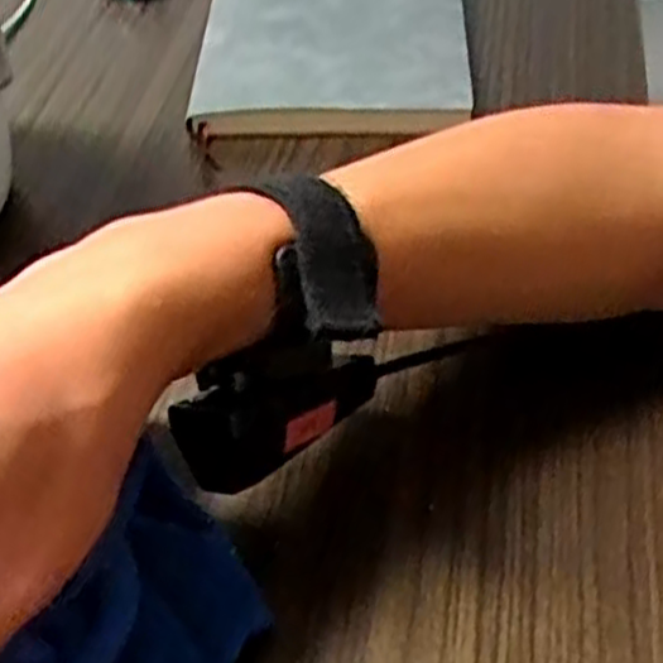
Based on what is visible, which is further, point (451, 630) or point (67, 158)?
point (67, 158)

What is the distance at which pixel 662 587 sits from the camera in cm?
31.4

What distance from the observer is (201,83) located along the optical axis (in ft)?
1.68

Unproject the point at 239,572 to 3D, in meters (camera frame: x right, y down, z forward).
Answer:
(-0.031, 0.080, 0.312)

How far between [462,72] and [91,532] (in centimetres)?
34.8

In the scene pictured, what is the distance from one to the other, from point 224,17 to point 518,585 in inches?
14.88

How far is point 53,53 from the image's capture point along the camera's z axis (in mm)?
574

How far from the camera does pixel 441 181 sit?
0.991ft

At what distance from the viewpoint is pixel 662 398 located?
359 millimetres

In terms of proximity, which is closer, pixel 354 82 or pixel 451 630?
pixel 451 630

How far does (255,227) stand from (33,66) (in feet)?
1.14

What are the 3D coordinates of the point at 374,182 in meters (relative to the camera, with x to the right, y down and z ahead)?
(0.013, -0.046, 0.298)

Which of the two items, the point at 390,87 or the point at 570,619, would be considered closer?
the point at 570,619

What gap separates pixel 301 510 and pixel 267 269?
10.6 cm

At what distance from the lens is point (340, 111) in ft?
1.58

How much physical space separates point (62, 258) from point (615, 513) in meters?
0.21

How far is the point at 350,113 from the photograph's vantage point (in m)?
0.48

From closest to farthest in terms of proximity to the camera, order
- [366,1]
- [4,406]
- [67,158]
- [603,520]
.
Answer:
[4,406]
[603,520]
[67,158]
[366,1]

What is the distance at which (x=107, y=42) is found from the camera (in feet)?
1.95

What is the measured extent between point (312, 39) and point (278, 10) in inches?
1.41

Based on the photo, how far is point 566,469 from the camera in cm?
34.9

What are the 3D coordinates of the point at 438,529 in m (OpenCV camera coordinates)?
(0.038, 0.071, 0.337)

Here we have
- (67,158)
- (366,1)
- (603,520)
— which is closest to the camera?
(603,520)
